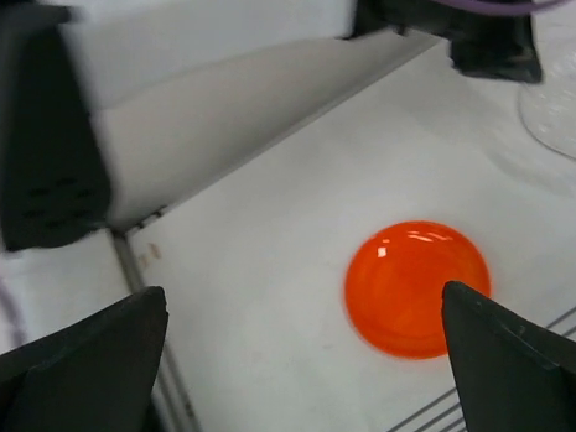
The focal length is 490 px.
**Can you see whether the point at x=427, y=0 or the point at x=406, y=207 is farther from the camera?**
the point at x=406, y=207

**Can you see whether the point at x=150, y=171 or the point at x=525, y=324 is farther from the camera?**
the point at x=150, y=171

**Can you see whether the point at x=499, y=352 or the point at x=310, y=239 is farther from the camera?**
the point at x=310, y=239

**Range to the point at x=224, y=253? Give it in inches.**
24.2 in

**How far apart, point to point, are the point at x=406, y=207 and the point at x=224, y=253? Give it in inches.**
9.0 in

